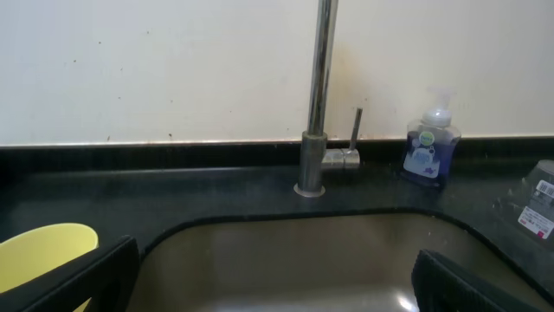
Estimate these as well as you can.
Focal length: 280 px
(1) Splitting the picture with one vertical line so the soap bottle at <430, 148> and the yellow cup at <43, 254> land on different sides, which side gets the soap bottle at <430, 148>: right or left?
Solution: right
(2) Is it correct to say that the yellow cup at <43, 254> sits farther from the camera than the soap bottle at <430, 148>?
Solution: no
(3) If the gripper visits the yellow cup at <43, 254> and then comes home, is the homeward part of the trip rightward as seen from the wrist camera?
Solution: yes
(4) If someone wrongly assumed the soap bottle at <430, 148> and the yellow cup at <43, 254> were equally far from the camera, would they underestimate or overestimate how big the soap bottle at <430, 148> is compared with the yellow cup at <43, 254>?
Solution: underestimate
